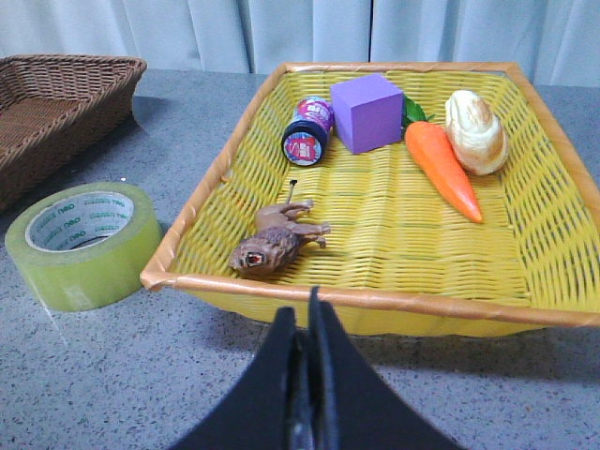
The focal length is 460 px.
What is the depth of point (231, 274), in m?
0.345
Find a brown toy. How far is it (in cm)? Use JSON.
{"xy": [265, 252], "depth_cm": 33.6}
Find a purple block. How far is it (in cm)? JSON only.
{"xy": [367, 103], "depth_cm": 47.5}
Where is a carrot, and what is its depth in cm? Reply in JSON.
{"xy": [427, 144], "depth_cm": 45.3}
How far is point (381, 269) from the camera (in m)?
0.362
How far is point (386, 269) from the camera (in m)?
0.362
